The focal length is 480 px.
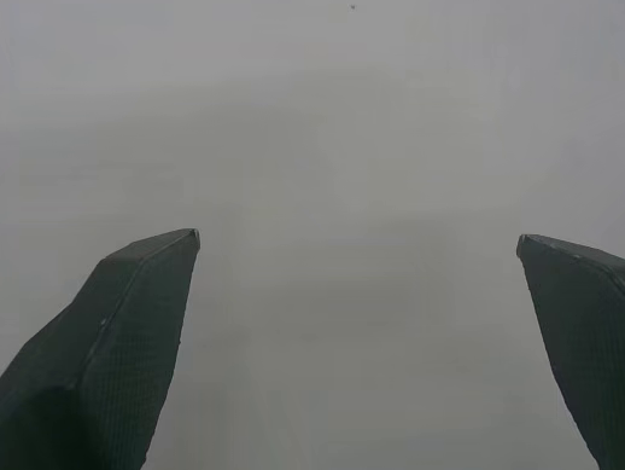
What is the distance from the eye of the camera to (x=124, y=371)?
67 millimetres

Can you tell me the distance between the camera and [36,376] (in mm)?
58

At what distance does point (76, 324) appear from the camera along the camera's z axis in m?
0.064

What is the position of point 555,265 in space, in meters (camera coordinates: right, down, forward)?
(0.044, 0.006, 0.085)

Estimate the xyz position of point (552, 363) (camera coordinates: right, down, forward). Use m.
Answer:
(0.044, 0.024, 0.087)

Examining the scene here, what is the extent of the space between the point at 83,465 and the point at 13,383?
0.014 meters

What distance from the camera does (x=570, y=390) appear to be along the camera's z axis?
79 mm

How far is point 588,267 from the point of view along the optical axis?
7.4cm

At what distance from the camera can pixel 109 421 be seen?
6.4 cm

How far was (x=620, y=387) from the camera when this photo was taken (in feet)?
0.220

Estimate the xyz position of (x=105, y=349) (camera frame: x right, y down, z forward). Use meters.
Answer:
(-0.027, 0.015, 0.062)

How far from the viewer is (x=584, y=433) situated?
3.00 inches

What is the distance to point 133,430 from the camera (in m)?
0.071

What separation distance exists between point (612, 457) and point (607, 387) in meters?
0.010
